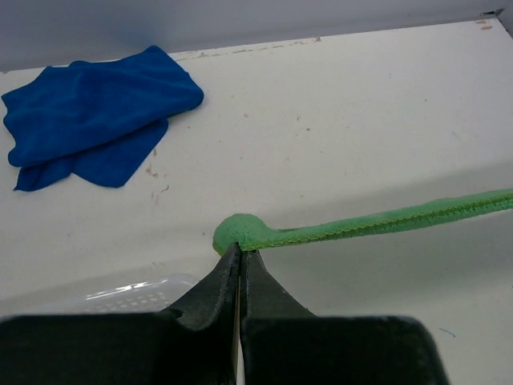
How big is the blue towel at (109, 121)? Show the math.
True size ≈ 27.8 cm
Edge pixels: (15, 140), (200, 104)
Size in the image = sqrt((200 - 15)^2 + (140 - 104)^2) = 188 px
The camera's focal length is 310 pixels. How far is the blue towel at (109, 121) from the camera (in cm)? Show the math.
Depth = focal length * true size / size in the image = 310 * 27.8 / 188 = 45.8 cm
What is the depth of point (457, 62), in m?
0.635
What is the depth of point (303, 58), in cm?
59.3
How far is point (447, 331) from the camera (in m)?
0.430
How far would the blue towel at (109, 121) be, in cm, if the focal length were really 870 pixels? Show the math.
Depth = focal length * true size / size in the image = 870 * 27.8 / 188 = 128.6 cm
